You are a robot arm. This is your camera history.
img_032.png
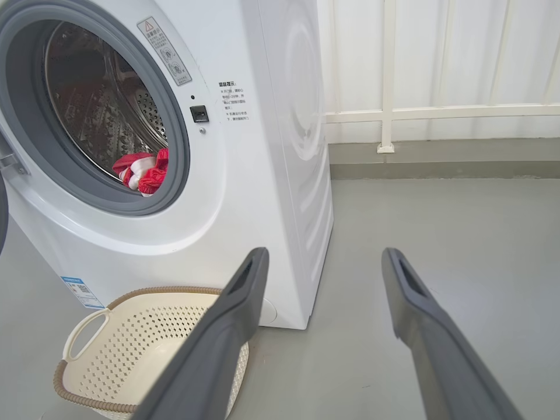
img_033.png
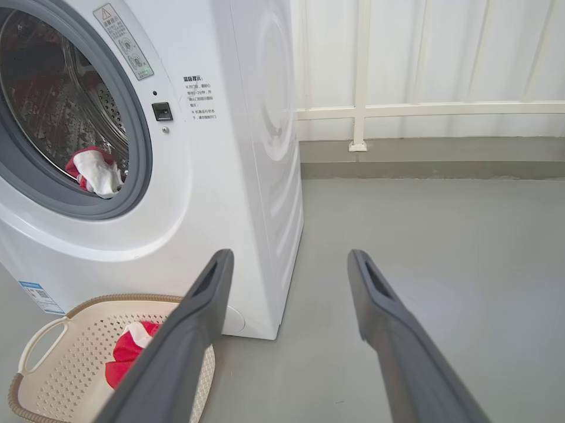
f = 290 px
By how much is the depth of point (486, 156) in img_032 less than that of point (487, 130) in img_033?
8.0 inches
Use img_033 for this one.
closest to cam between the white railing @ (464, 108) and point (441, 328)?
point (441, 328)
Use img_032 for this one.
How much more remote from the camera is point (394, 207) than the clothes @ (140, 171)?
15.6 inches
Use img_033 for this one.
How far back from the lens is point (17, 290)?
32.1 inches
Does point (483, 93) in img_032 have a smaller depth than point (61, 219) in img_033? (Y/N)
N
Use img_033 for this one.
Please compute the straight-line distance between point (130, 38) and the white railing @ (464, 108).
46.9 inches
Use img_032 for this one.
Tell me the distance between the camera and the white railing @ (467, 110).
43.3 inches
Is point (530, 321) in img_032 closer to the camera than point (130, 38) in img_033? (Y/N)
N
